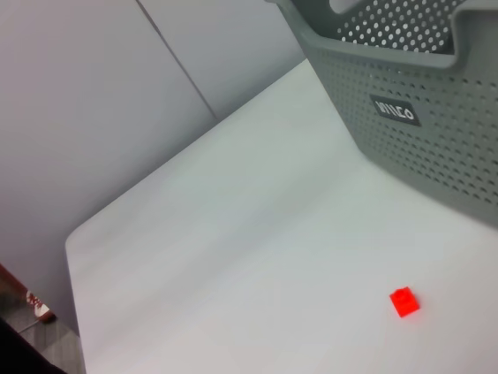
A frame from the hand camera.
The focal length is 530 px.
- the red block at pixel 403,301 aperture needed (m): 0.017
